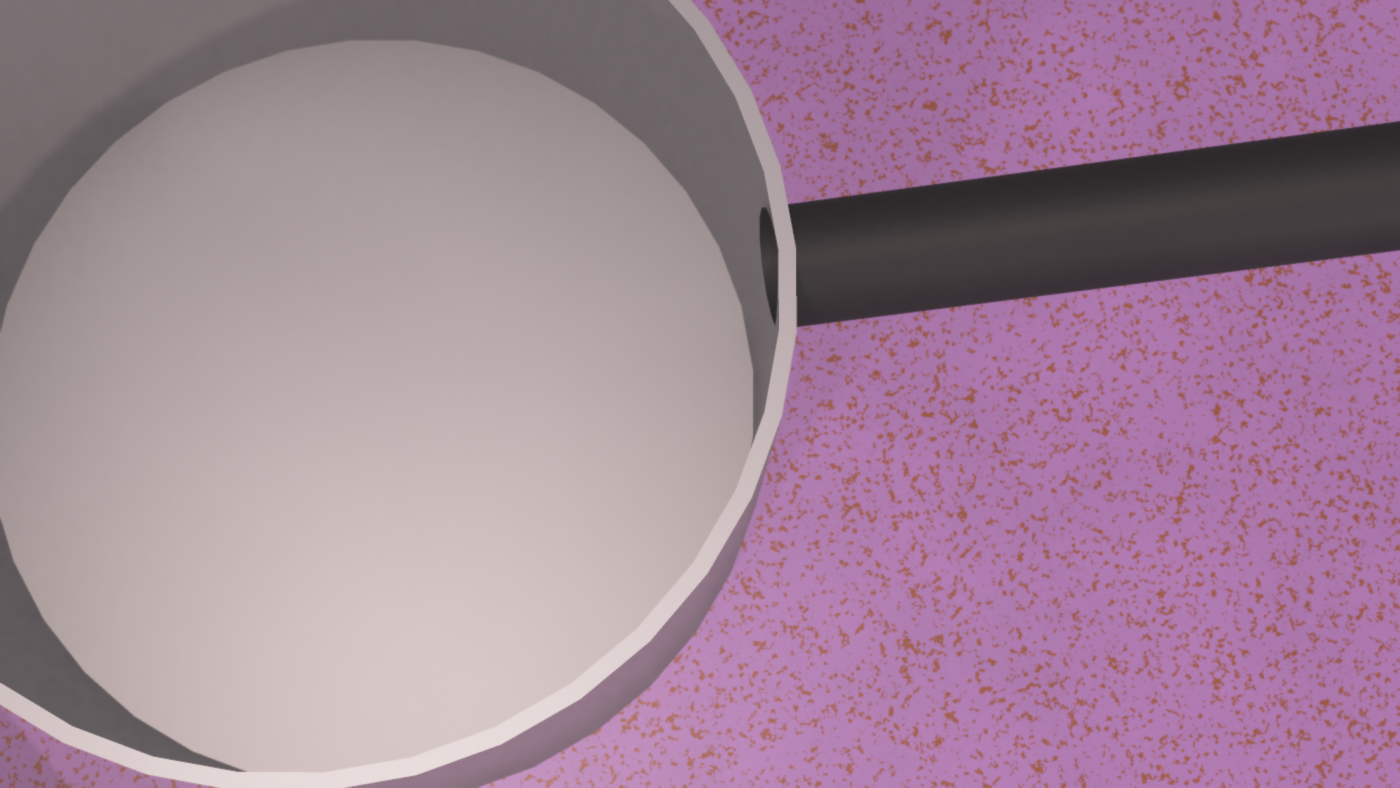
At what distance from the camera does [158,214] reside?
51.3cm

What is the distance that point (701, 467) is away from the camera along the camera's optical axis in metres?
0.502

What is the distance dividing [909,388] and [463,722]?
4.53 inches

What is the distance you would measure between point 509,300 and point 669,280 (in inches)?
1.33

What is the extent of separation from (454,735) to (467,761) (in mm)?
81

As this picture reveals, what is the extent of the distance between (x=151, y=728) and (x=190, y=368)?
0.075 meters

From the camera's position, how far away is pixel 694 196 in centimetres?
50.8

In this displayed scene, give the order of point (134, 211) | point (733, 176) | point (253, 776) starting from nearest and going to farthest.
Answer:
point (253, 776) < point (733, 176) < point (134, 211)

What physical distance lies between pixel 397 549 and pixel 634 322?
0.068 metres

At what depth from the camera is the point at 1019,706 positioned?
1.624 feet

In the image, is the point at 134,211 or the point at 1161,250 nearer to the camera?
the point at 1161,250

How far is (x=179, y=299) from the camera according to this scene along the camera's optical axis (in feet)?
1.671

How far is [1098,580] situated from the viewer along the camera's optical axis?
19.70 inches

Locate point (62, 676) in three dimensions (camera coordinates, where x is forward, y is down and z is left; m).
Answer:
(0.463, 0.054, 0.121)

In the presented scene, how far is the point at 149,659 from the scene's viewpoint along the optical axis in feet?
1.618

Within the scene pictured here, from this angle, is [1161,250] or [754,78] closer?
[1161,250]

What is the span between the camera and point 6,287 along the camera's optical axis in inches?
19.90

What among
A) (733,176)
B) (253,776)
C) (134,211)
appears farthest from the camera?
(134,211)

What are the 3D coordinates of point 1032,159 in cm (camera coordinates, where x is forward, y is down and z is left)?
(52.0, -5.0, -7.1)

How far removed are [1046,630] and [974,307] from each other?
6.9 centimetres

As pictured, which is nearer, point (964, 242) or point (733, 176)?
point (964, 242)

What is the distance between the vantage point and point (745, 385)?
19.89 inches

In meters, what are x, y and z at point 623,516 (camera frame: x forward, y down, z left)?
(0.499, 0.025, 0.016)
